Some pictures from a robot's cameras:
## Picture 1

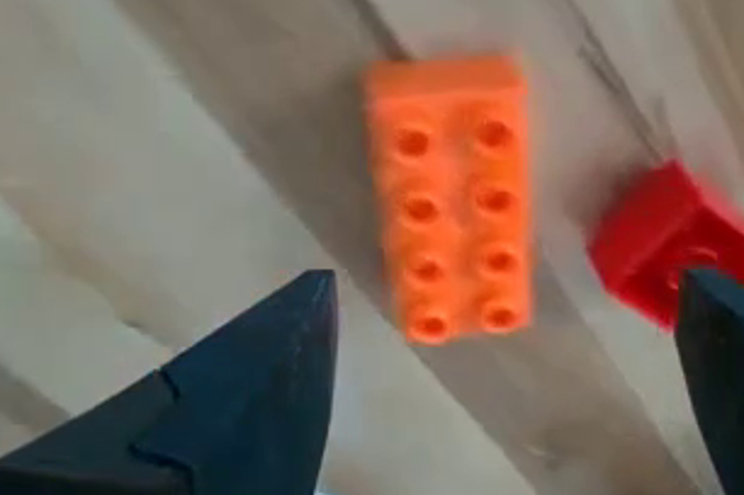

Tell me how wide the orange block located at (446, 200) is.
About 32 millimeters, judging by the image.
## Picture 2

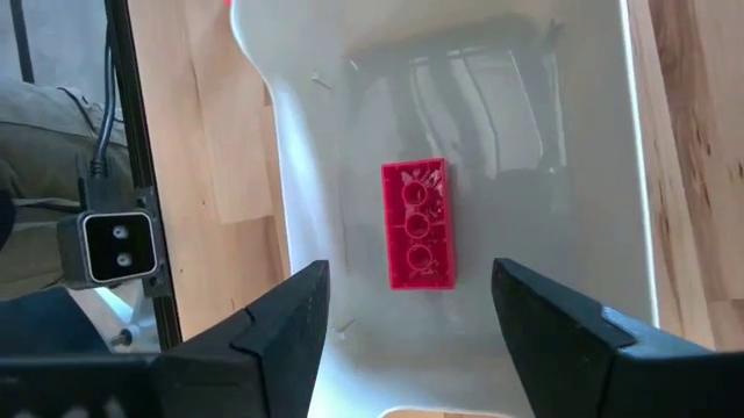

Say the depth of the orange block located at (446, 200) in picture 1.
Looks like 167 millimeters.
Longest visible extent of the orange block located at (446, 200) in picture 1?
close to 65 millimeters
